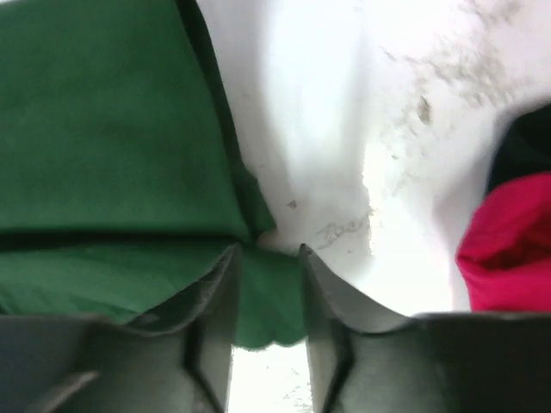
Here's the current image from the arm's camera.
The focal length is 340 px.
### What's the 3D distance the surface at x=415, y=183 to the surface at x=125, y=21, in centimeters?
16.3 cm

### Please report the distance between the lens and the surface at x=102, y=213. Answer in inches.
7.2 in

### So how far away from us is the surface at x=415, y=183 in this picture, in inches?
6.8 in

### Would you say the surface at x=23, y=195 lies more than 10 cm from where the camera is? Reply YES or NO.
YES

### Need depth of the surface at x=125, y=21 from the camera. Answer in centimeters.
15.9 cm

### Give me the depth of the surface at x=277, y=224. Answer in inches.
7.6 in

